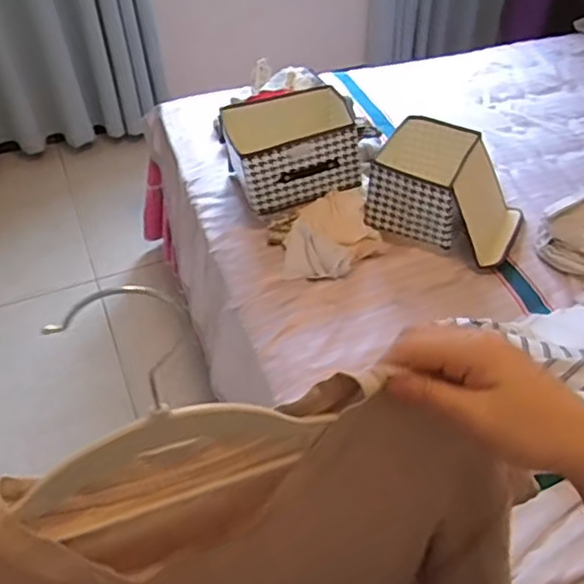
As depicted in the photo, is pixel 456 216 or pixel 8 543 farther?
pixel 456 216

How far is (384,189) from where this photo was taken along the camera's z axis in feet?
4.327

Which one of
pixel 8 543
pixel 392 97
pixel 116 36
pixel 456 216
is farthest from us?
pixel 116 36

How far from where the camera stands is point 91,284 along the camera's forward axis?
6.885 feet

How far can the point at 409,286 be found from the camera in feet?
4.336

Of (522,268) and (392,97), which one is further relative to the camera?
(392,97)

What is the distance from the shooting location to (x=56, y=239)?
221.0 cm

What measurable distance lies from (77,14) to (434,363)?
2297 millimetres

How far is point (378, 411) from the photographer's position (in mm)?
348

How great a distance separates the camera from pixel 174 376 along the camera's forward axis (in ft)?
5.873

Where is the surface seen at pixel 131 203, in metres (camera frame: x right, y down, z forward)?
(-0.499, -0.296, 2.152)

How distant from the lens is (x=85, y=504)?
34.2 cm

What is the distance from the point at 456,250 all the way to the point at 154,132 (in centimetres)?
97.4

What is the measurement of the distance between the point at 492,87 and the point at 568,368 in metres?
1.230

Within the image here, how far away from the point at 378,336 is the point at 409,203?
0.945ft

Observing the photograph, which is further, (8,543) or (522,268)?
(522,268)

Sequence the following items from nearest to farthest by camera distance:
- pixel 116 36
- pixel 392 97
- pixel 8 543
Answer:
1. pixel 8 543
2. pixel 392 97
3. pixel 116 36

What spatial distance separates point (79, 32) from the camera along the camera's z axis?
7.480ft

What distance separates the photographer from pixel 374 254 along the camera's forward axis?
4.572ft

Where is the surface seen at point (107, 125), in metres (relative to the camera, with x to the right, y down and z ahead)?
(-0.683, -0.651, 2.543)

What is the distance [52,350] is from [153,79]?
1.125 metres

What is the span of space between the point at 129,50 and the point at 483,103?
4.292 ft

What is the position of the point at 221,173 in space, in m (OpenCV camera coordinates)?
(-0.158, -0.291, 1.553)
